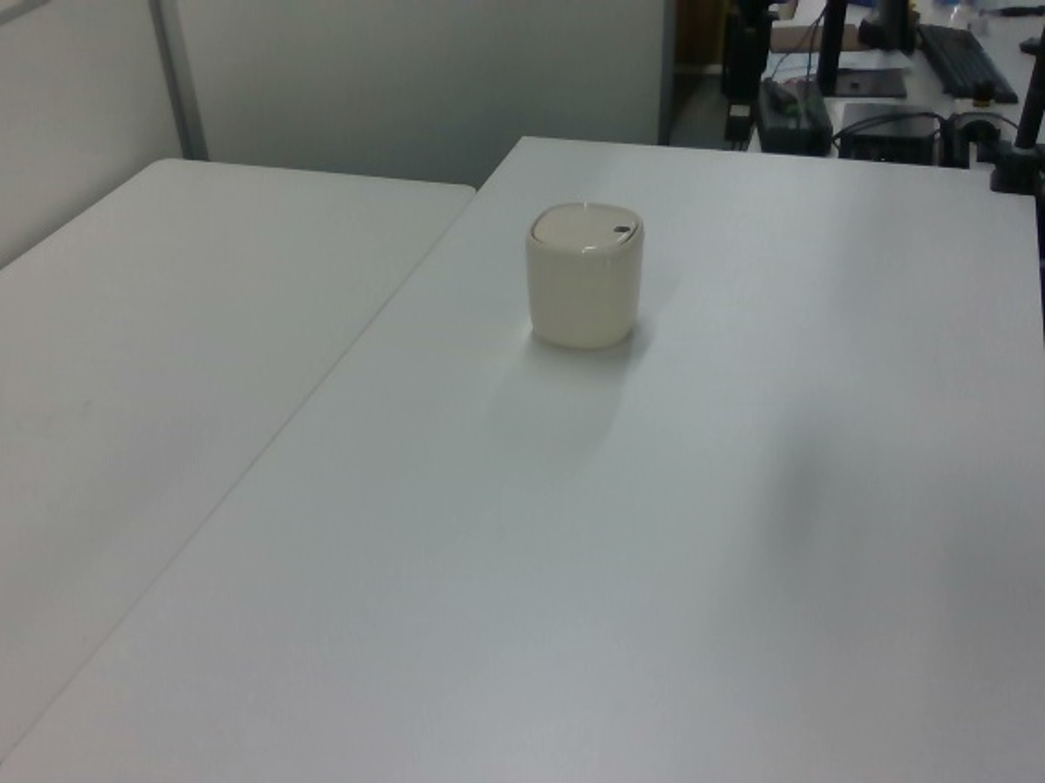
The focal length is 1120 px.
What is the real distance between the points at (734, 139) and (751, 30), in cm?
9.9
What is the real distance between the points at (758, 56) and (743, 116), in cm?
6.1
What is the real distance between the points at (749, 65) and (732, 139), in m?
0.078
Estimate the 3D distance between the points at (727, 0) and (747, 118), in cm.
10.1
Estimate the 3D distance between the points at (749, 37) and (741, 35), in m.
0.006
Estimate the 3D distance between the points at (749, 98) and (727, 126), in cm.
4.6
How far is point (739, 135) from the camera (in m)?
1.004
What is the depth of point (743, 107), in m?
0.988
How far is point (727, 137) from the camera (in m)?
1.015
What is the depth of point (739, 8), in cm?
95.8
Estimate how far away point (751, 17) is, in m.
0.959
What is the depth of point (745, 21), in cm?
96.1
